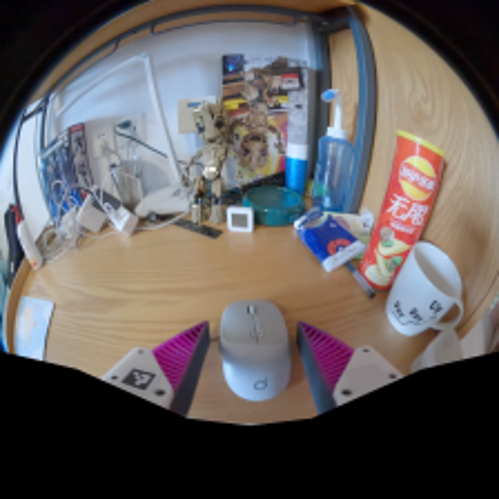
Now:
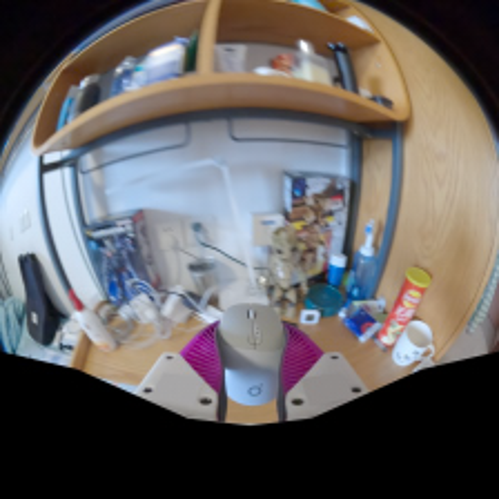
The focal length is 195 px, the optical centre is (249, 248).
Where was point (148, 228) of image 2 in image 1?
[85, 138]
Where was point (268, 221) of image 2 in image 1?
[195, 103]
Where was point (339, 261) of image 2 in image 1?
[297, 150]
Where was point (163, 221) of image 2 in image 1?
[98, 128]
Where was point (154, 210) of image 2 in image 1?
[92, 120]
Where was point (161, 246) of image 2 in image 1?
[95, 153]
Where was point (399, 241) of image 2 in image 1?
[384, 120]
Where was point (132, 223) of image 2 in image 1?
[68, 134]
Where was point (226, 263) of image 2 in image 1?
[156, 164]
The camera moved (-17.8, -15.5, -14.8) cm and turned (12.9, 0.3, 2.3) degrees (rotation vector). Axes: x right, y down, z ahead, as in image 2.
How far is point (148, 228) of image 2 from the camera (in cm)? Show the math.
Match in image 1: (85, 138)
Lens distortion: too large to triangulate
Depth ≈ 52.3 cm
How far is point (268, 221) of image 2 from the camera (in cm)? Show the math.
Match in image 1: (195, 103)
Lens distortion: too large to triangulate
Depth ≈ 52.7 cm
